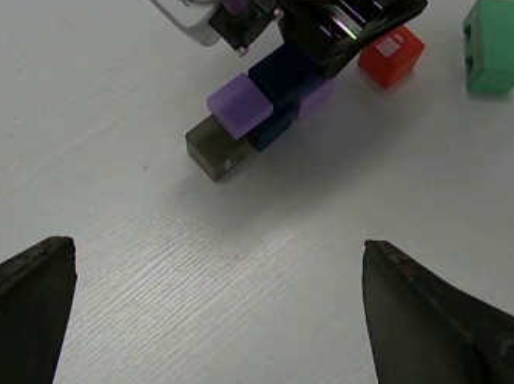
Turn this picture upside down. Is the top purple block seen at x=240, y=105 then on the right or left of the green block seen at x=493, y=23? right
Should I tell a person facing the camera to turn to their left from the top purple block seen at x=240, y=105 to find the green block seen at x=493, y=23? yes
